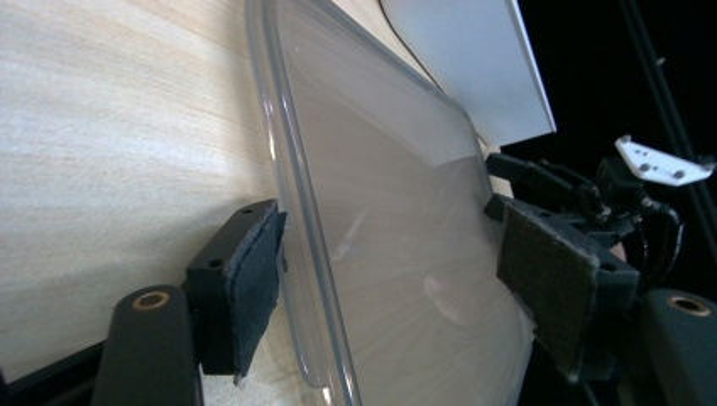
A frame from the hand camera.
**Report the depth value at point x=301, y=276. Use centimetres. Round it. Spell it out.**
eleven centimetres

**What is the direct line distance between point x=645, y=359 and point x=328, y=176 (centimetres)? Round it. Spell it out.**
eleven centimetres

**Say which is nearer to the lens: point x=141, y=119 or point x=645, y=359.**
point x=645, y=359

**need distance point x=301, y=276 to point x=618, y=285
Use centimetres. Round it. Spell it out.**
eight centimetres

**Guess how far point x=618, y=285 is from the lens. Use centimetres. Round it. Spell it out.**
seven centimetres

